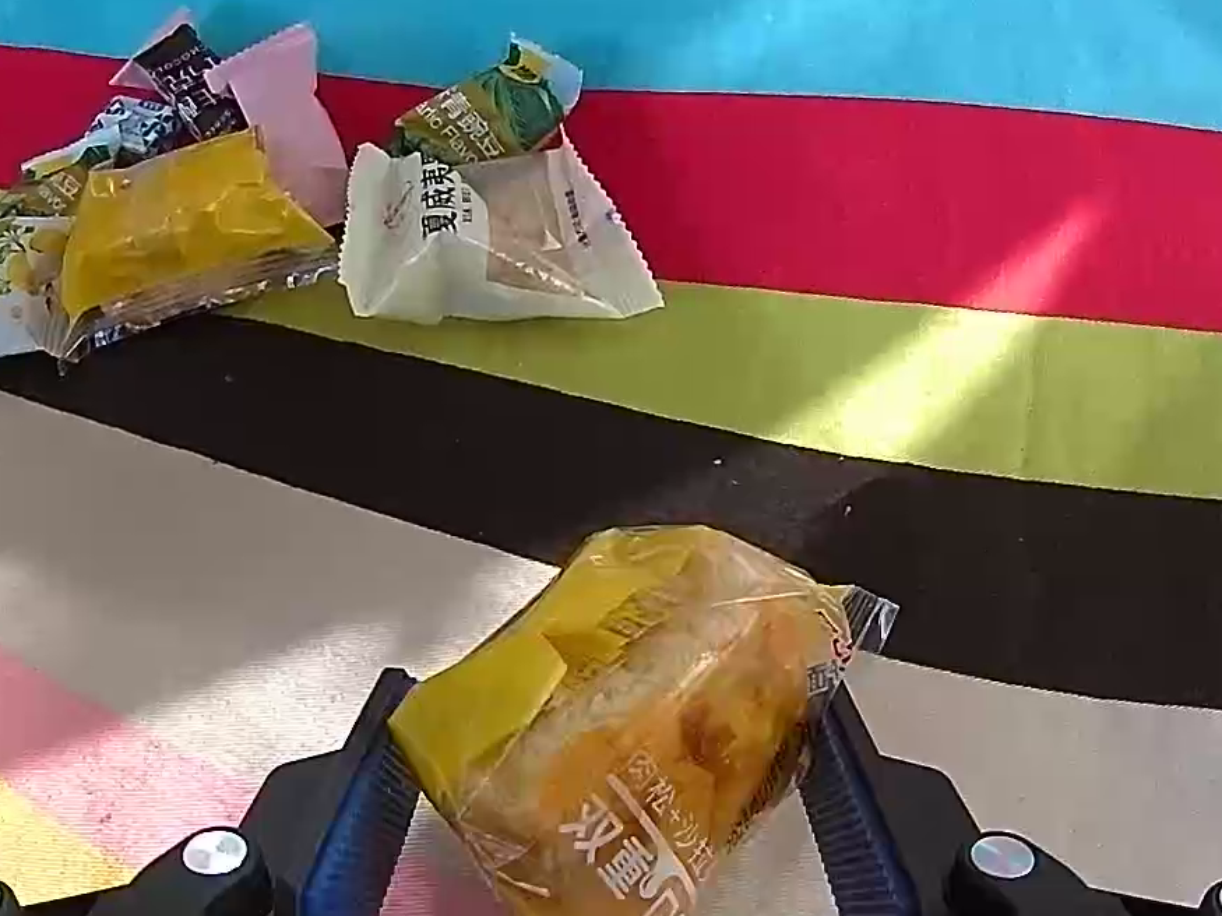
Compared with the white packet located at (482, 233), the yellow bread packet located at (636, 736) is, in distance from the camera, closer.
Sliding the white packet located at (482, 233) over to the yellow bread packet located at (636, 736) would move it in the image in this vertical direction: down.
